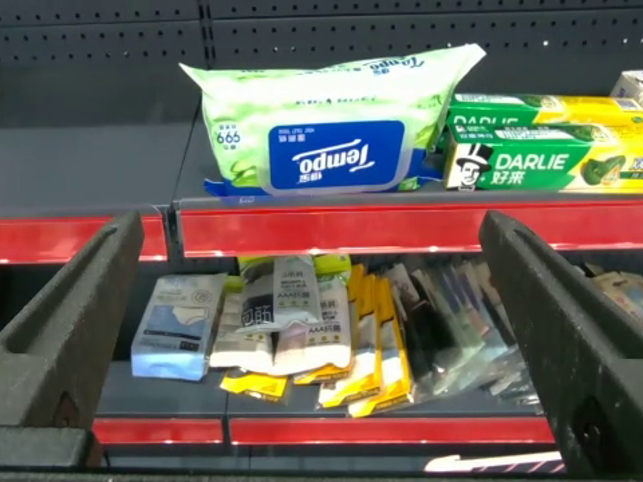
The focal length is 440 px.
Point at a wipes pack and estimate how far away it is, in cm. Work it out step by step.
Position in the image: (331, 121)
Opposite edges: (333, 65), (341, 193)
Size in the image = √((341 - 333)² + (193 - 65)²) = 128 px
Physical size ≈ 9.2 cm
Distance from the camera = focal length · physical size / size in the image = 440 · 9.2 / 128 = 31.6 cm
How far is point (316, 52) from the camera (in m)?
0.576
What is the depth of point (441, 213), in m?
0.345
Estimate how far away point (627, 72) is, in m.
0.396
